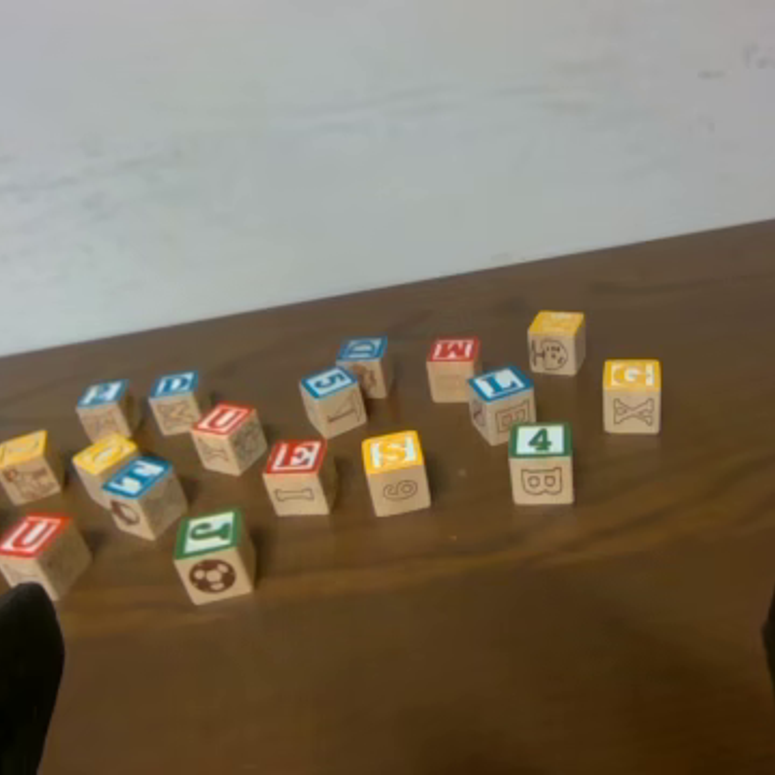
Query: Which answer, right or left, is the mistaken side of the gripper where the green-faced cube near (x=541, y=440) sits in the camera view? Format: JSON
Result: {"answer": "left"}
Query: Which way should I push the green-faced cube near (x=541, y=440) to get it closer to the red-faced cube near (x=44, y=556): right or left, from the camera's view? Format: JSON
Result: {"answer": "left"}
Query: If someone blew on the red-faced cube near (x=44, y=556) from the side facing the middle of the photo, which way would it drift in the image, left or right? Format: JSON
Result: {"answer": "left"}
